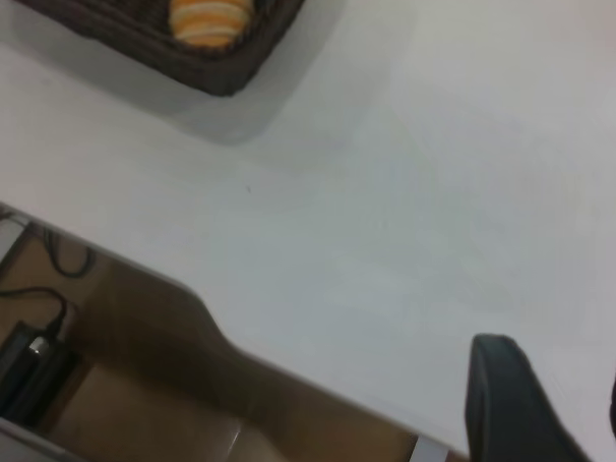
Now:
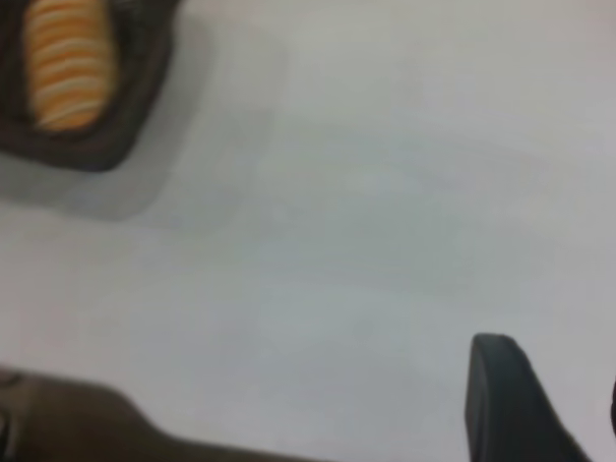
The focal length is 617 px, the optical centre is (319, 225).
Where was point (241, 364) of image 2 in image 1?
[309, 300]
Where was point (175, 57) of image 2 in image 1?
[307, 3]
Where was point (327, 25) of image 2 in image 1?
[460, 0]
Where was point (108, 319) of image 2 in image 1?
[199, 230]
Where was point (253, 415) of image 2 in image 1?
[311, 348]
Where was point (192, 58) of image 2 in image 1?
[323, 7]
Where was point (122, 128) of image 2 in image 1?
[250, 58]
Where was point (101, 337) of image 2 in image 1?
[190, 244]
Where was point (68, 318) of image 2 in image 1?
[165, 221]
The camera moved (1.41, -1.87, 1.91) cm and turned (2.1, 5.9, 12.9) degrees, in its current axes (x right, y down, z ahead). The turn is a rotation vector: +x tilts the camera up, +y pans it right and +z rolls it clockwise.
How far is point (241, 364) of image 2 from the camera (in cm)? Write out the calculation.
In image 1: (309, 300)
Lens distortion: small
With the camera's turn undone = (309, 300) rotated by (-2.1, -5.9, -12.9) degrees = (265, 331)
Shift in y = 331 - 364 = -33 px
Pixels from centre = 331 - 225 = 106 px
Depth = (focal length × move down - pixels from centre × move ahead) / shift = (617 × (-1.87) - 106 × 1.91) / (-33) = (-1153.79 - 202.46) / (-33) = -1356.25 / (-33) = 41.1 cm
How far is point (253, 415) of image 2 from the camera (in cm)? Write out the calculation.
In image 1: (311, 348)
Lens distortion: small
With the camera's turn undone = (311, 348) rotated by (-2.1, -5.9, -12.9) degrees = (278, 378)
Shift in y = 378 - 415 = -37 px
Pixels from centre = 378 - 225 = 153 px
Depth = (focal length × move down - pixels from centre × move ahead) / shift = (617 × (-1.87) - 153 × 1.91) / (-37) = (-1153.79 - 292.23) / (-37) = -1446.02 / (-37) = 39.1 cm
